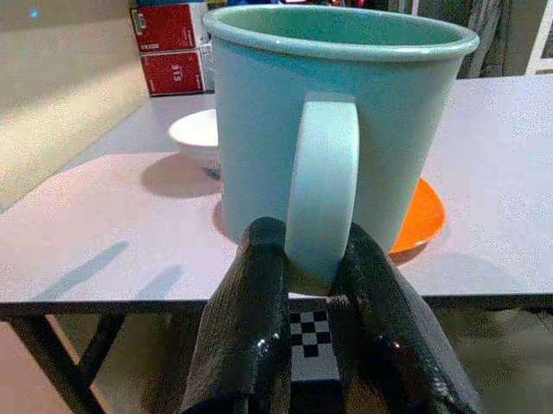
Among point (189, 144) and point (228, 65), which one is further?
point (189, 144)

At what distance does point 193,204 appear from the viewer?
392mm

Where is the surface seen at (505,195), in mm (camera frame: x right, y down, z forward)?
(241, -8, 365)

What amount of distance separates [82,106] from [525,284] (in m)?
0.698

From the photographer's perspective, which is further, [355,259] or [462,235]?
[462,235]

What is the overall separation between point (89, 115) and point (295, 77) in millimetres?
684

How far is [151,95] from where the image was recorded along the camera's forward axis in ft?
3.047

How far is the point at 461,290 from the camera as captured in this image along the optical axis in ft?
0.853

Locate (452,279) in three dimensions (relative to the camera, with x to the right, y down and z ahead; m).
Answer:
(0.137, 0.060, 0.270)

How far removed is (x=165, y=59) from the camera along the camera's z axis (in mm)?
882

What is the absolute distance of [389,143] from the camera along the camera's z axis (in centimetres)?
9.8

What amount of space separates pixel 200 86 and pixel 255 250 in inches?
36.41

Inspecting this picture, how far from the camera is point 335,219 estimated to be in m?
0.069

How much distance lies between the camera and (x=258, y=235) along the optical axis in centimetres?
8.1

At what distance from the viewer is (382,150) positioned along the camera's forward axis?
0.098m

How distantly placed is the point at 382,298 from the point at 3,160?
55.9 cm

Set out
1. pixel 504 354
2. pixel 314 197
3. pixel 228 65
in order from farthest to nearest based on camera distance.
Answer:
pixel 504 354, pixel 228 65, pixel 314 197

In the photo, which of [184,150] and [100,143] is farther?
[100,143]

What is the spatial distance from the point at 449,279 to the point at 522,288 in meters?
0.049

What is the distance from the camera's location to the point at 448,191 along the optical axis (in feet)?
1.248

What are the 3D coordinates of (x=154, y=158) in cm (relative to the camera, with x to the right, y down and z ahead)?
(-18.2, -6.6, 51.9)

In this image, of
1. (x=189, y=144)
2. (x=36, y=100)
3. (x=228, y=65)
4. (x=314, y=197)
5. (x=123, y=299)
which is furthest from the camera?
(x=36, y=100)
